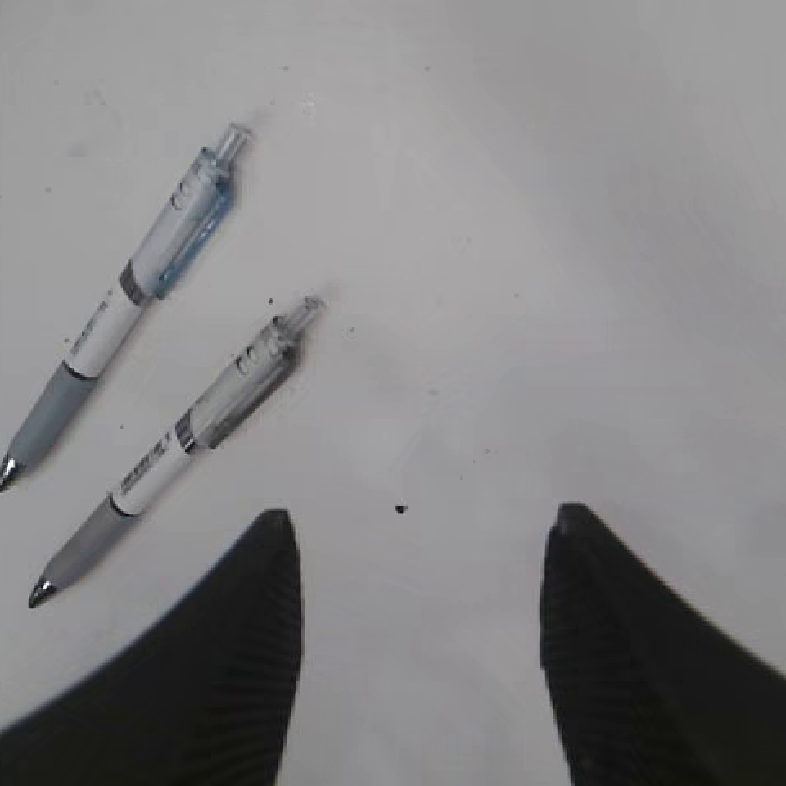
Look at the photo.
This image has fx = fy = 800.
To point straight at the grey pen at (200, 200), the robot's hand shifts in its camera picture up.
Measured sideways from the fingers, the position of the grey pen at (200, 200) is 6.4 cm to the left.
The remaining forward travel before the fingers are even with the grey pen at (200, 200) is 15.0 cm.
